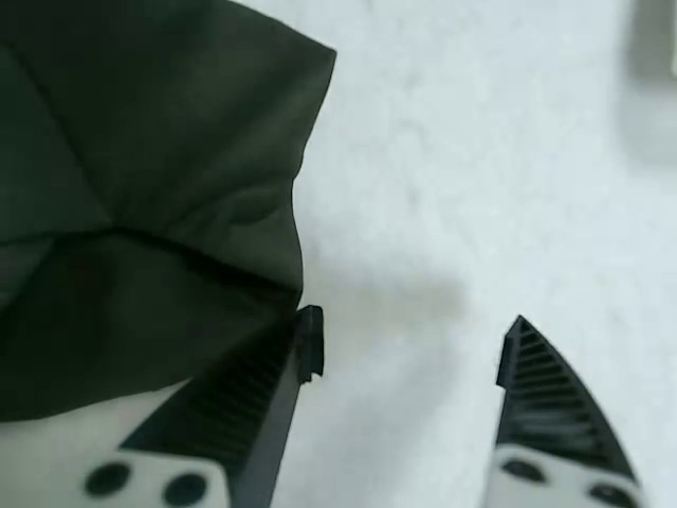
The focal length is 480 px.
Give an estimate of the distance between the dark shirt near <148, 213> and the surface at <516, 61>. (in centimeters) A rough figure will do. Answer: 12 centimetres
Could you estimate how far the surface at <519, 205> is from the camera? (in centimeters) A rough figure will do. Answer: 14 centimetres
Find the distance between the dark shirt near <148, 213> and the camera. (in centimeters) A rough figure will do. Answer: 13 centimetres
What's the camera's distance to the surface at <38, 132>? (in centimeters) A rough figure will do. Answer: 14 centimetres
If I'm looking through this camera, how far away is the surface at <11, 133>? (in centimeters) A rough figure will do. Answer: 13 centimetres
From where this photo was taken, how far away is the surface at <441, 346>? (in centimeters) A rough figure will do. Answer: 14 centimetres
